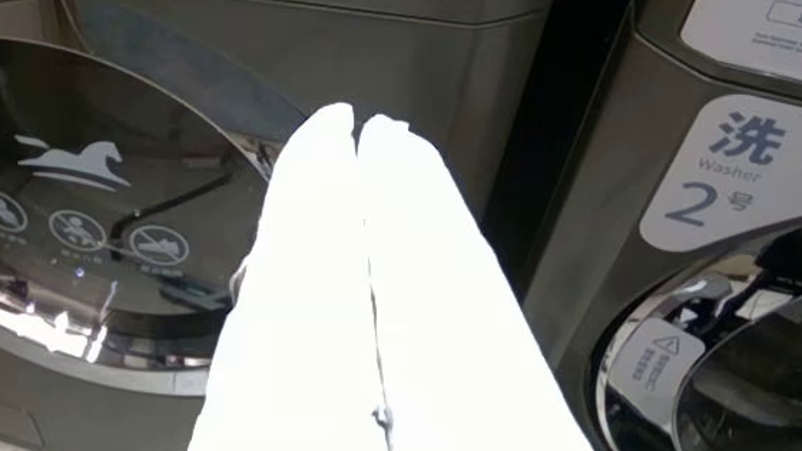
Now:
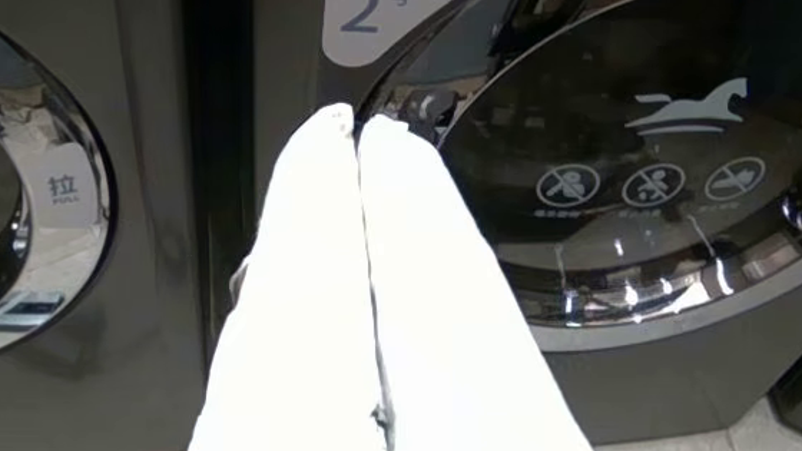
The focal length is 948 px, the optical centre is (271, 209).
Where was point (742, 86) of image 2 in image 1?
out of view
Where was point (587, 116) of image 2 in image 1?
out of view
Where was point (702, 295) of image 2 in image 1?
out of view
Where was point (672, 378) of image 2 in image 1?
out of view
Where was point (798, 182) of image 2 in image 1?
out of view
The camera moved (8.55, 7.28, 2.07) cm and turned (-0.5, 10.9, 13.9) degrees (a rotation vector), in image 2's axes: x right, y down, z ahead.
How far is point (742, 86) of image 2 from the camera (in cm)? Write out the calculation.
Same point in image 1: out of view, so can't triangulate
Depth ≈ 72.9 cm
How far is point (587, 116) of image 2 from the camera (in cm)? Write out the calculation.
Same point in image 1: out of view, so can't triangulate
Depth ≈ 74.4 cm
